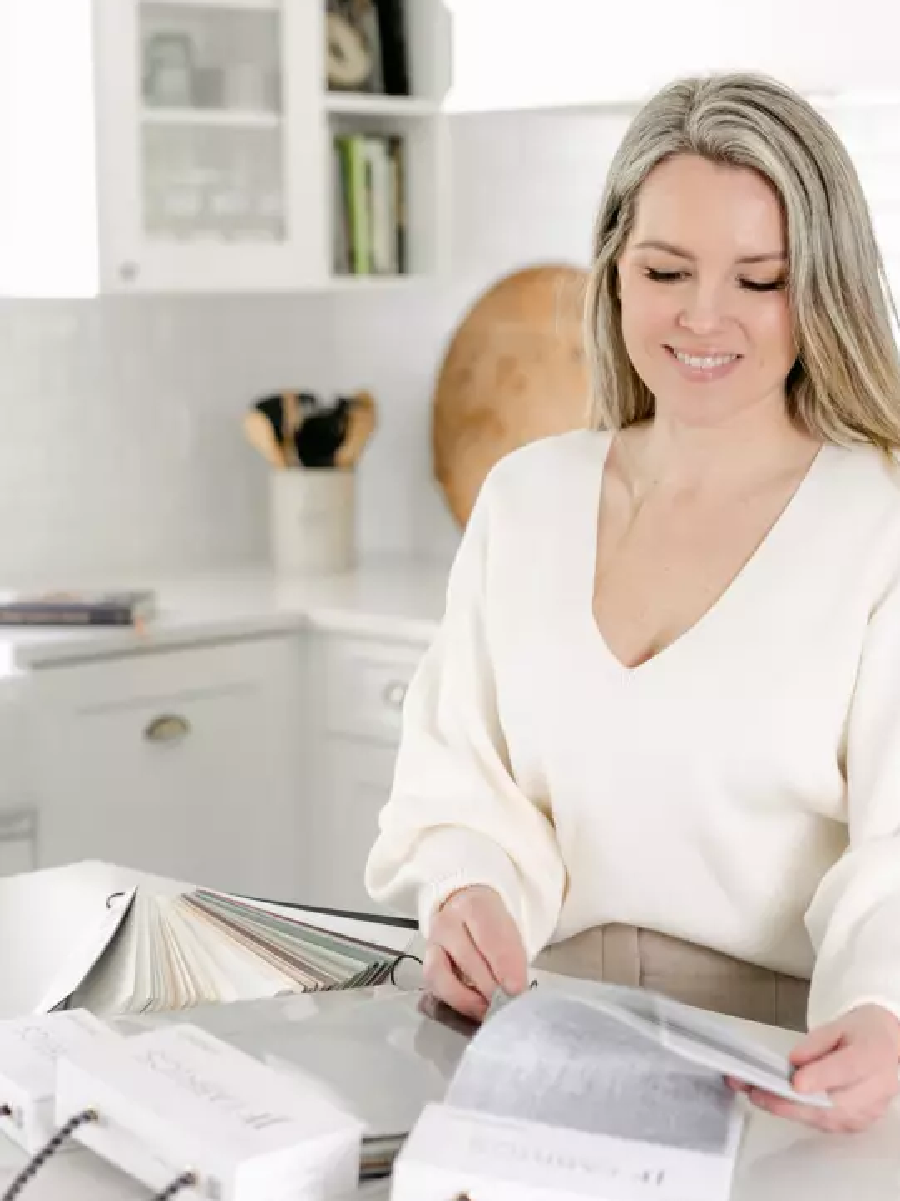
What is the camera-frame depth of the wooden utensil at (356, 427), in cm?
434.4
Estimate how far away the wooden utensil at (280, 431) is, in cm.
432.4
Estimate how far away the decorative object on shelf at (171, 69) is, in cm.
391.0
